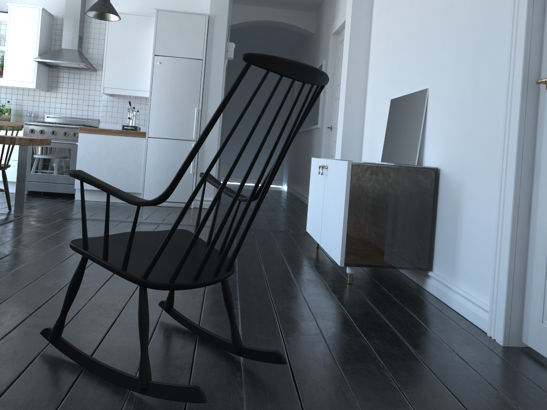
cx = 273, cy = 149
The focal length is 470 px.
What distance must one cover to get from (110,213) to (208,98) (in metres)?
1.84

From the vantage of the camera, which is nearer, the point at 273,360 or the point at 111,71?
the point at 273,360

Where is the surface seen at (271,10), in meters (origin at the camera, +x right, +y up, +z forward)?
(-0.04, 2.25, 7.68)

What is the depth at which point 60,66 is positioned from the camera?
635cm

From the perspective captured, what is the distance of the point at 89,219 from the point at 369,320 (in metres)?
3.05

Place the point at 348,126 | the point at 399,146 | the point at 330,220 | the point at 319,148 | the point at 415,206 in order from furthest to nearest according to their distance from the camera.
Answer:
the point at 415,206
the point at 319,148
the point at 348,126
the point at 399,146
the point at 330,220

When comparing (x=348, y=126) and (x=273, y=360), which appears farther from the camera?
(x=348, y=126)

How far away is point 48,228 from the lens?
3806 mm

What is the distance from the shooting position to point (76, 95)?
6393 millimetres

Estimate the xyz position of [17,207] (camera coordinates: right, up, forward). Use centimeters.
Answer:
(-228, -52, 418)

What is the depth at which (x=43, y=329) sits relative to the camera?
5.95ft

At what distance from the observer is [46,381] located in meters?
1.43

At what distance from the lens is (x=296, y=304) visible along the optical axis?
2355 millimetres

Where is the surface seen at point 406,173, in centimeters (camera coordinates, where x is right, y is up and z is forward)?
(233, -43, 825)

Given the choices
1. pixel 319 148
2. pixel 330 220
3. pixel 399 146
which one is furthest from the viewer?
pixel 319 148

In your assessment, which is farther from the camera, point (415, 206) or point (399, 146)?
point (415, 206)

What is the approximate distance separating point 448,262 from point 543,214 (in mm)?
764

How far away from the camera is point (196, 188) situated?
134cm

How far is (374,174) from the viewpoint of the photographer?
25.0 ft

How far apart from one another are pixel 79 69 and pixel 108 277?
4561 millimetres

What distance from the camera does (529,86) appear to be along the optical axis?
6.61 feet

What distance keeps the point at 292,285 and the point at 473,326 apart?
0.95 meters

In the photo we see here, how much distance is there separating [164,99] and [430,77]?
11.5 ft
